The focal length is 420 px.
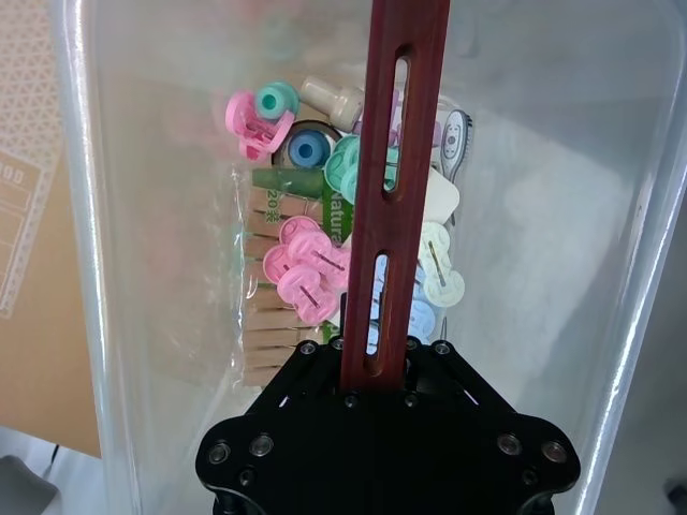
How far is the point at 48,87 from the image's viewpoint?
39.5cm

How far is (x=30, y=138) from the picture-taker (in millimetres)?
405

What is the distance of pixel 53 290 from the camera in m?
0.443

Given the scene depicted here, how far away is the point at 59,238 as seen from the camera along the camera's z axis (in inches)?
16.93

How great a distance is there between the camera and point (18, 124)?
1.314ft

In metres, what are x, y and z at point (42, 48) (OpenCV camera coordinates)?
(-0.277, -0.194, 0.387)

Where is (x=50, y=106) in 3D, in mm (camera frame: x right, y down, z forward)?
(-278, -145, 399)

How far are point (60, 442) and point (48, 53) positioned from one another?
1.382ft

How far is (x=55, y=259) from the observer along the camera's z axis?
0.435m

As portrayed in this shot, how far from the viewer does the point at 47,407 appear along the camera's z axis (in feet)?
1.559

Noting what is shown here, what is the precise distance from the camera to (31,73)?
39.1 centimetres

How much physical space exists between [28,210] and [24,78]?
0.125 metres

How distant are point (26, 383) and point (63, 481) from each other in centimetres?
22.7

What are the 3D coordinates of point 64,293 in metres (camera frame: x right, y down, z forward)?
(-0.294, 0.037, 0.445)

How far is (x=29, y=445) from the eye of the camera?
0.555 metres
